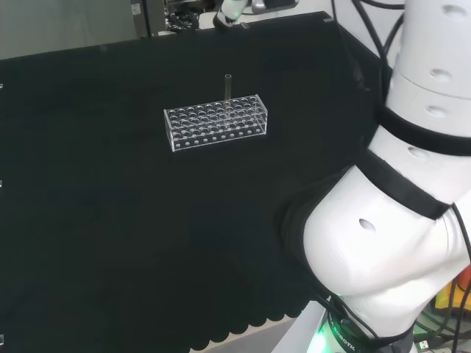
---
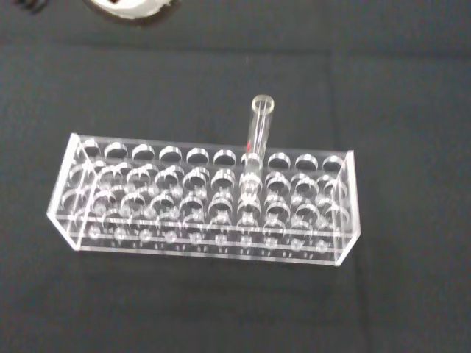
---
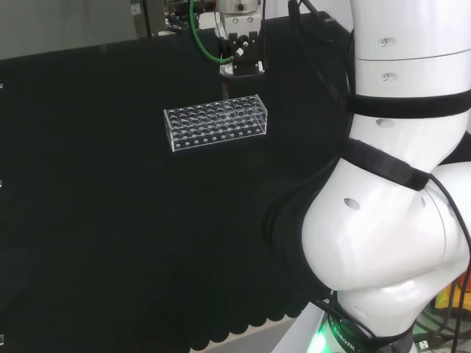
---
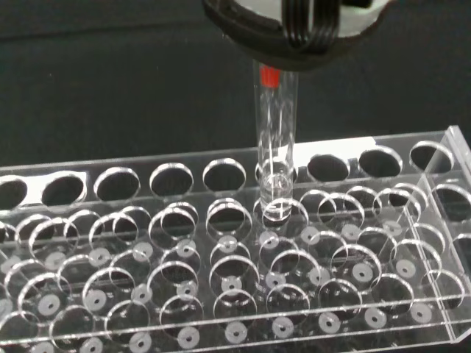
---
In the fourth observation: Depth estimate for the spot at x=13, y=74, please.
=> 0.345 meters.
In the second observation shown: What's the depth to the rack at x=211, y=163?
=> 0.395 meters.
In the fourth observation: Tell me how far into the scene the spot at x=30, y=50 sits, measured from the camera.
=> 0.361 meters.
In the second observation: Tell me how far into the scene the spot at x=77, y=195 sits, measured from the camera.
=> 0.394 meters.
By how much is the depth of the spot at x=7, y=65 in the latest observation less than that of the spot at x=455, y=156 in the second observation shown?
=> 0.135 meters.
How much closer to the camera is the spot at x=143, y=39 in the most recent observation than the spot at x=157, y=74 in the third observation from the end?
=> 0.168 meters.
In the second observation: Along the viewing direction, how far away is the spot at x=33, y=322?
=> 0.386 meters.
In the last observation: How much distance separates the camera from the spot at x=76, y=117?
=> 0.319 meters.
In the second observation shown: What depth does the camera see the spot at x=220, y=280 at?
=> 0.408 meters.
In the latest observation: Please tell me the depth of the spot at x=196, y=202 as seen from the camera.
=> 0.204 meters.
